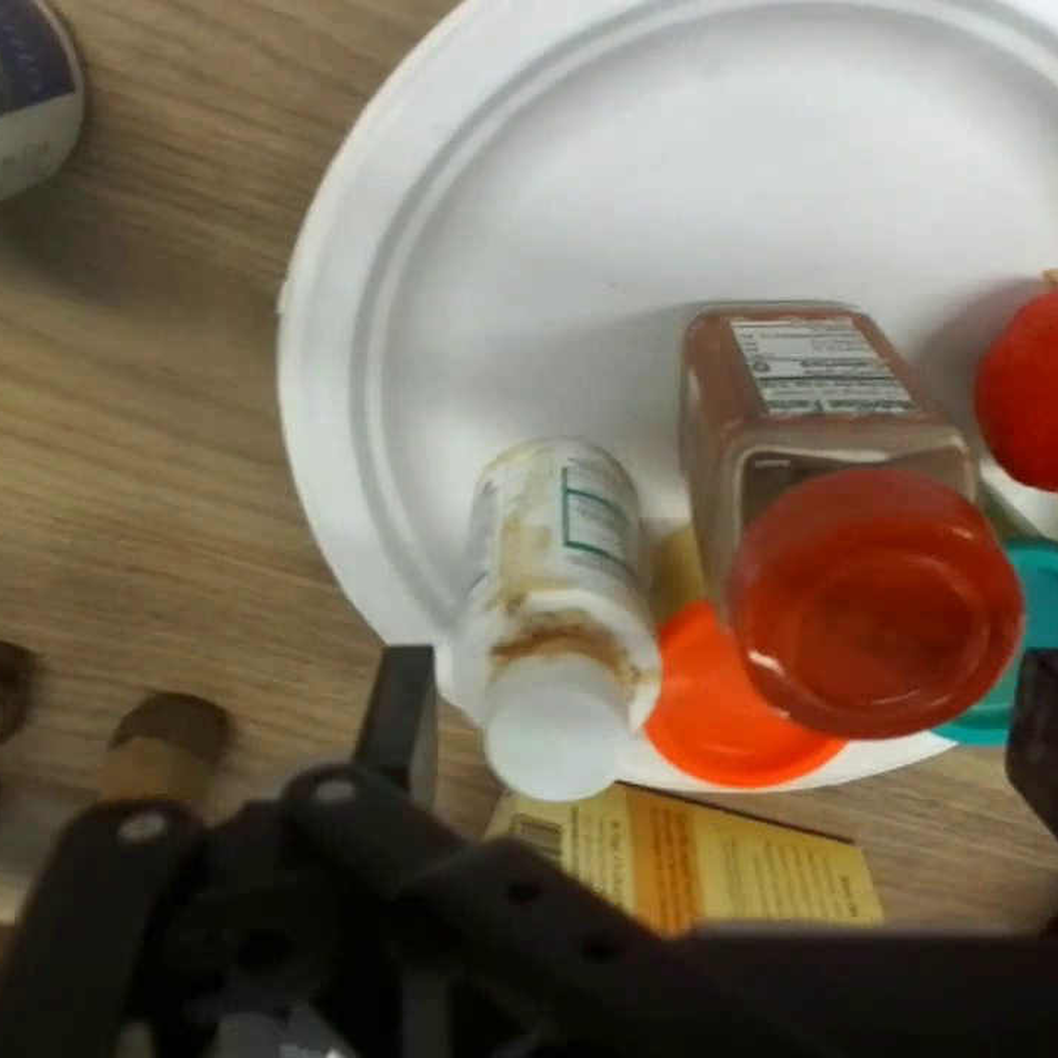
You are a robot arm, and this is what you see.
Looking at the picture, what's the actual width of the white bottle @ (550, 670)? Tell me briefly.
From the image, the width of the white bottle @ (550, 670) is estimated at 0.037 m.
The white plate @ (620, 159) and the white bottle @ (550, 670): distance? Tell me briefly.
The real-world distance between the white plate @ (620, 159) and the white bottle @ (550, 670) is approximately 0.113 m.
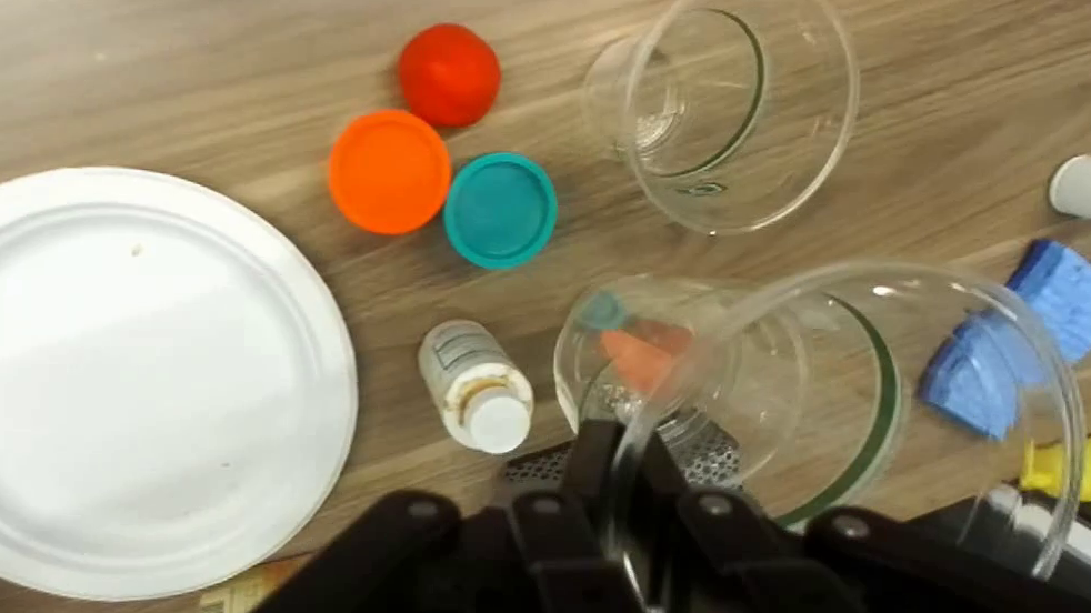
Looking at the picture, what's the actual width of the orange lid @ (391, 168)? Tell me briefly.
From the image, the width of the orange lid @ (391, 168) is estimated at 0.051 m.
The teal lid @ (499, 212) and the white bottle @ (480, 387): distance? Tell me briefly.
The real-world distance between the teal lid @ (499, 212) and the white bottle @ (480, 387) is approximately 0.078 m.
